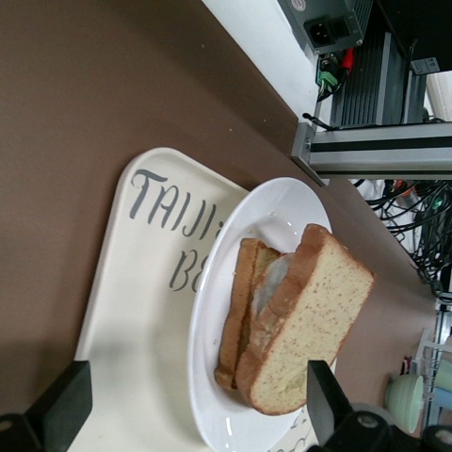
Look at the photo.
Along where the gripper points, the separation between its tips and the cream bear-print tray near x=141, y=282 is six centimetres.
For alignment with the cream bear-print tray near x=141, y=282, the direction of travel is left.
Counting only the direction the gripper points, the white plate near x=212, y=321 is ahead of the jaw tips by eleven centimetres.
